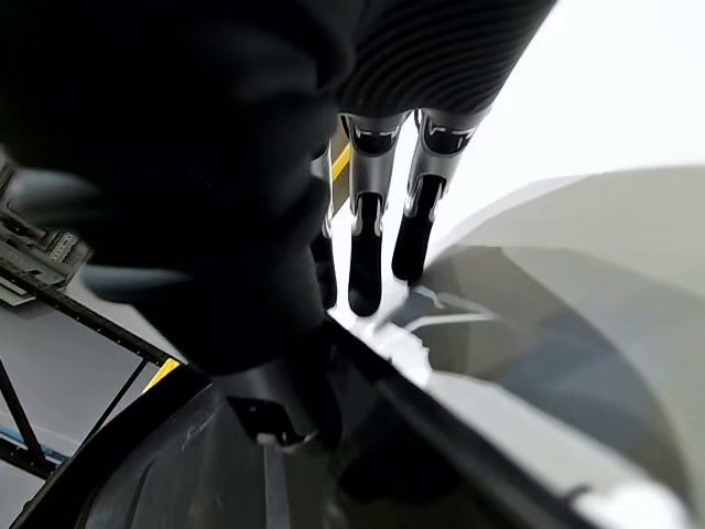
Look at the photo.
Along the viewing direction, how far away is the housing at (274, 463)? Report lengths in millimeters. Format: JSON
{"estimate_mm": 69}
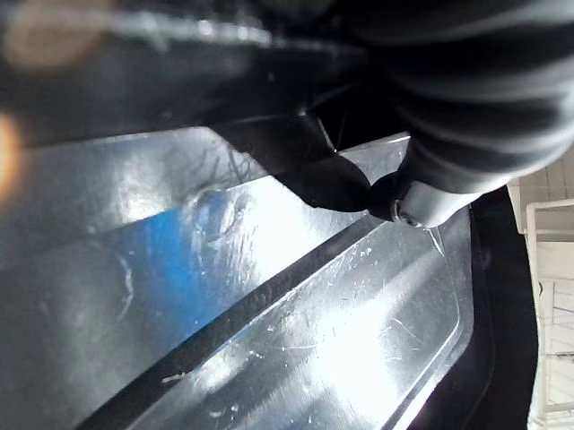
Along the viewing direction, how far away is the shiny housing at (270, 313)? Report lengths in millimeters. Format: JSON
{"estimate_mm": 87}
